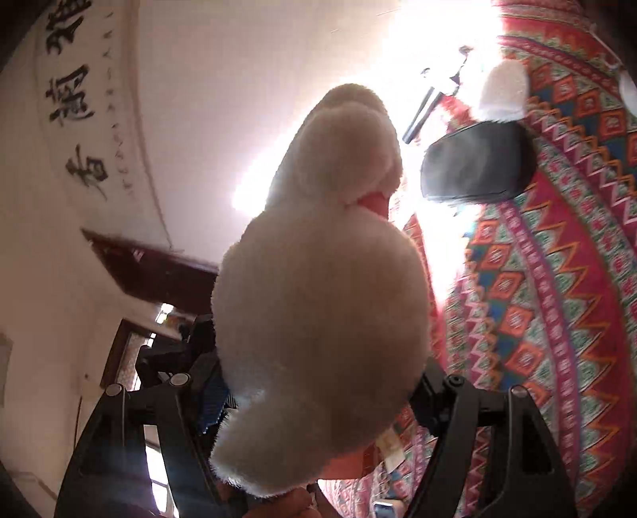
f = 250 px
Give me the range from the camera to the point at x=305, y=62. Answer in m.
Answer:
0.45 meters.
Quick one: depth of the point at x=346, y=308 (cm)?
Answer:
7 centimeters.
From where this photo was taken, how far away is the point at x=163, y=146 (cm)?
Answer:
65 centimeters.
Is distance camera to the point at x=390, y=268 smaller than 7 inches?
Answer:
Yes.
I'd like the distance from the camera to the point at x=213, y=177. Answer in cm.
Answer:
76 centimeters.
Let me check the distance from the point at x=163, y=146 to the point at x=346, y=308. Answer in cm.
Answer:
89 centimeters.
